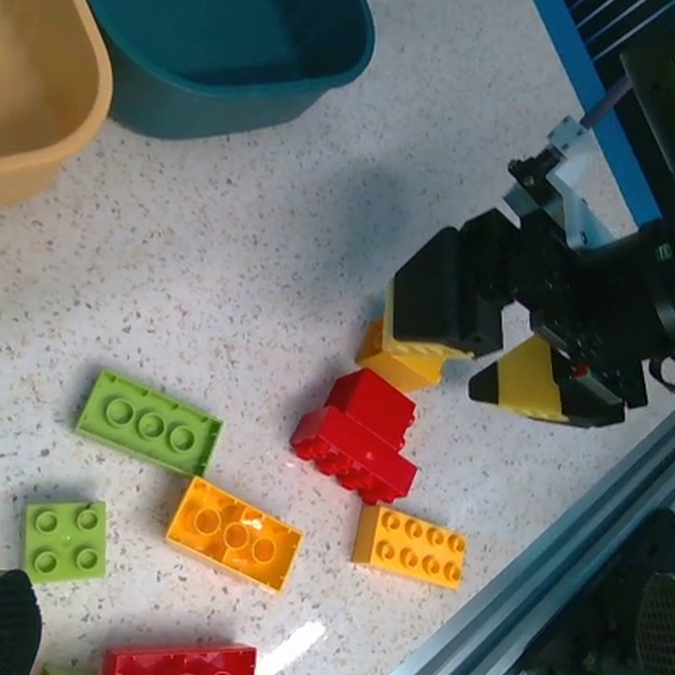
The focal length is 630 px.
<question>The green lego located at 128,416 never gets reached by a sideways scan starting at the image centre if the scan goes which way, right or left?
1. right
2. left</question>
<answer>1</answer>
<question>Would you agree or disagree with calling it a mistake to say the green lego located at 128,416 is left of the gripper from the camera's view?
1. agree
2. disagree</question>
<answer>2</answer>
